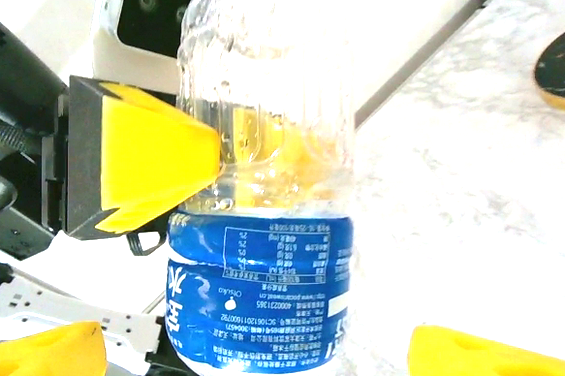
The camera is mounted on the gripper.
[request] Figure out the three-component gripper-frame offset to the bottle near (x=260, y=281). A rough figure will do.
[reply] Right: 1 mm; up: 5 mm; forward: 18 mm
